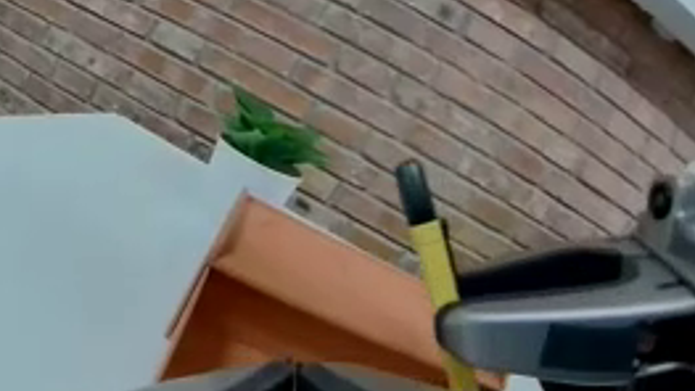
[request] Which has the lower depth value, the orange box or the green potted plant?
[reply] orange box
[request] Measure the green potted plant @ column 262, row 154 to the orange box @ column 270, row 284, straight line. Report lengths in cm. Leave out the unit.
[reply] 18.8
